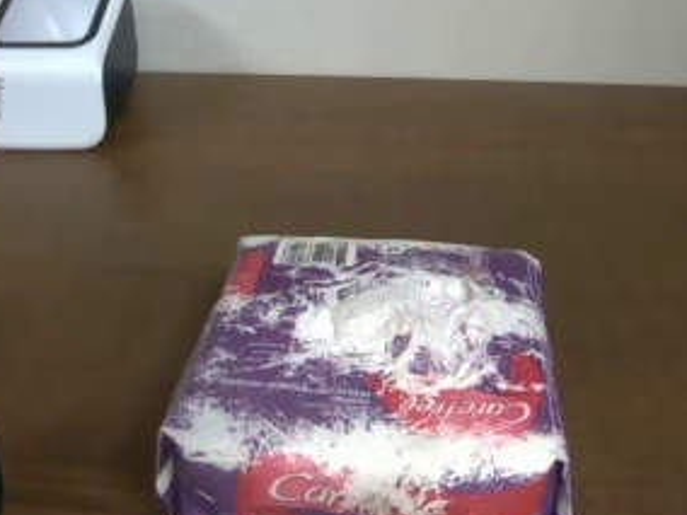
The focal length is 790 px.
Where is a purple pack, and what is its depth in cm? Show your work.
Location: (361, 441)
Edge pixels: (178, 392), (559, 413)
Apparent size = √((559 − 178)² + (413 − 392)²) = 382 px
Actual size ≈ 12.3 cm
Distance from the camera = focal length × actual size ÷ apparent size = 790 × 12.3 ÷ 382 = 25.4 cm
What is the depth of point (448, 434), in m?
0.244
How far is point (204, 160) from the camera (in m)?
0.511
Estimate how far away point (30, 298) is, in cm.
38.7
